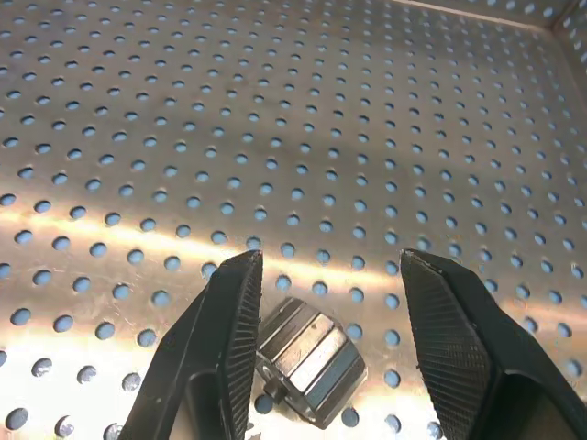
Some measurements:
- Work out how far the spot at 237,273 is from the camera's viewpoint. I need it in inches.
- Approximately 3.2 inches.
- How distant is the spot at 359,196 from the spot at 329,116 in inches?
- Approximately 2.4 inches.
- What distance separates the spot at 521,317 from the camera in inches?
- Approximately 7.2 inches.
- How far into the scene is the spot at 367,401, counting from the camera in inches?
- Approximately 5.9 inches.
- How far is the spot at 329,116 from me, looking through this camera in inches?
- Approximately 9.1 inches.
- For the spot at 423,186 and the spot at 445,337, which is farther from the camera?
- The spot at 423,186.
